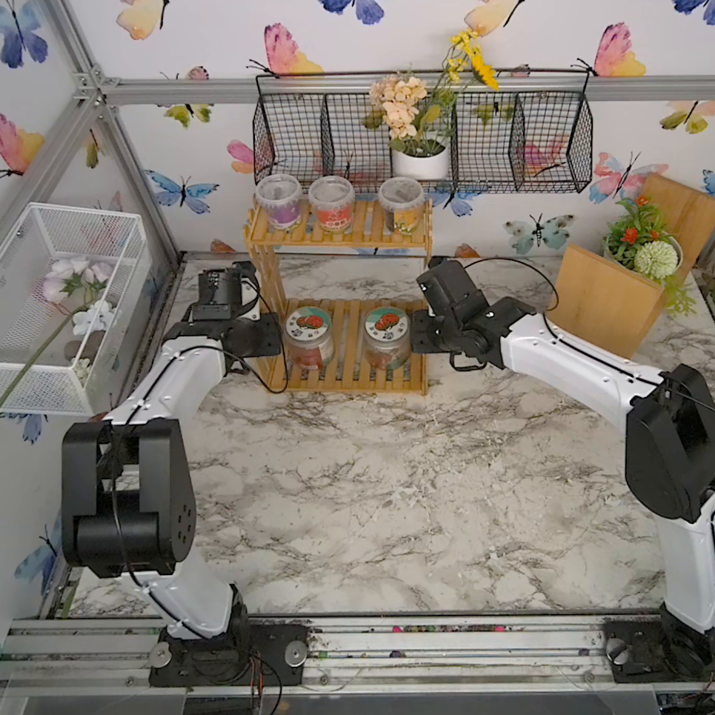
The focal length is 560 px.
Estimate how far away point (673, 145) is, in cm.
104.9
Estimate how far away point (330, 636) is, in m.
0.769
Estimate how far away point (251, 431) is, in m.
0.972
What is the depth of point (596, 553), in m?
0.844
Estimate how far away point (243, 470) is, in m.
0.926
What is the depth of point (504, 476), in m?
0.918
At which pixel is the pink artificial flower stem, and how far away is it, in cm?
(70, 282), 75.6 cm
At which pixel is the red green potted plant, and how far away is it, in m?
(639, 242), 0.939 m
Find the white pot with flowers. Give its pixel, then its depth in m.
(415, 111), 0.837 m
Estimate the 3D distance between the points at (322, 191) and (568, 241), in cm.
60.1
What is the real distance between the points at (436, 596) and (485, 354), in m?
0.385
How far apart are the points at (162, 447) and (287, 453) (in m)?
0.494
